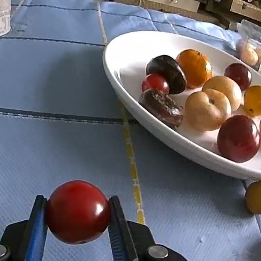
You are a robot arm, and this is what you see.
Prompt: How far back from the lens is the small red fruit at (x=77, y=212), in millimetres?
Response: Around 102 mm.

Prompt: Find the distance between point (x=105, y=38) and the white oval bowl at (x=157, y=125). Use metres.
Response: About 0.234 m apart.

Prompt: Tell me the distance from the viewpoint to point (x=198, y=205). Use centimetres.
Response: Looks like 18.3 cm.

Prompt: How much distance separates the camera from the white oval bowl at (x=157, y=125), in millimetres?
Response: Its depth is about 182 mm.

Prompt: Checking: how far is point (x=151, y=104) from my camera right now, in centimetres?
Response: Around 19.9 cm.

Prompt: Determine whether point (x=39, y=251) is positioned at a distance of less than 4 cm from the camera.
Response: No.

